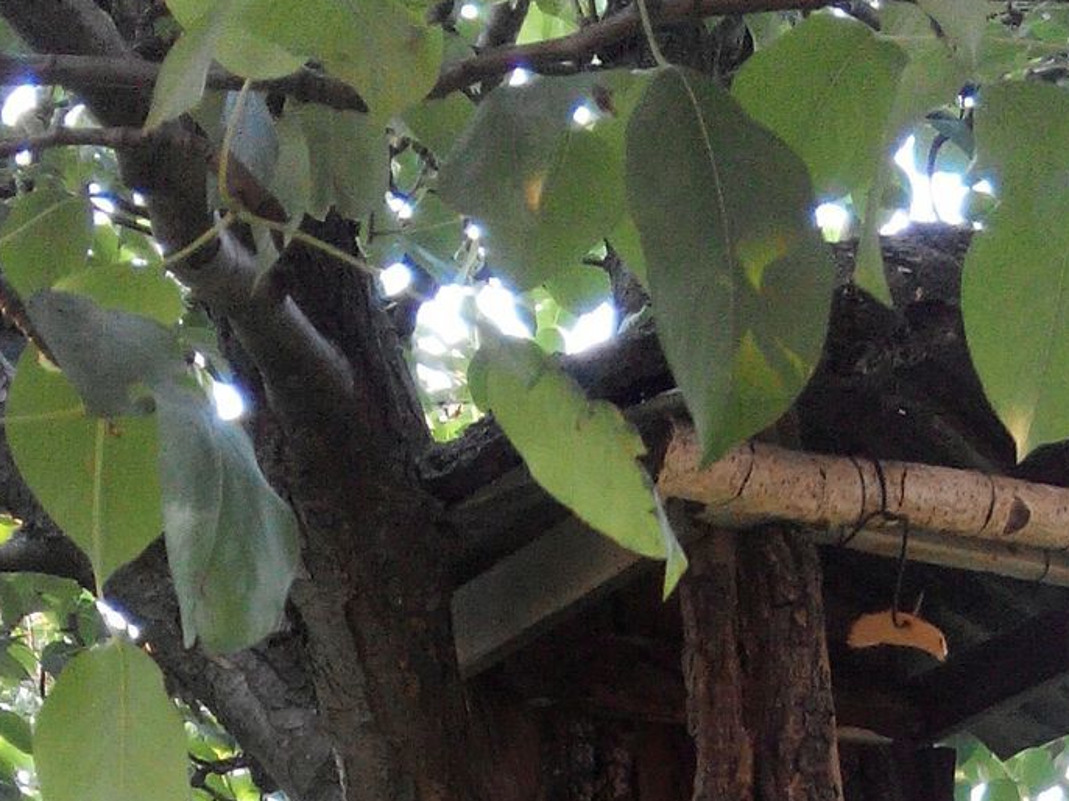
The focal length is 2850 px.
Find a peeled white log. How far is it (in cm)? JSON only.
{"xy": [948, 516], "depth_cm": 127.4}
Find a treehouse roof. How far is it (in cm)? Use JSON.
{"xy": [945, 421], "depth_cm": 134.0}
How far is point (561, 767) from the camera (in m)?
1.410
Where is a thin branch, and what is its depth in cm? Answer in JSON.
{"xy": [602, 36], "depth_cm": 84.1}
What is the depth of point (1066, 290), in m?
0.862
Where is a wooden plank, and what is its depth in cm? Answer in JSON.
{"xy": [535, 591], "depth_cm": 130.7}
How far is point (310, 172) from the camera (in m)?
0.952
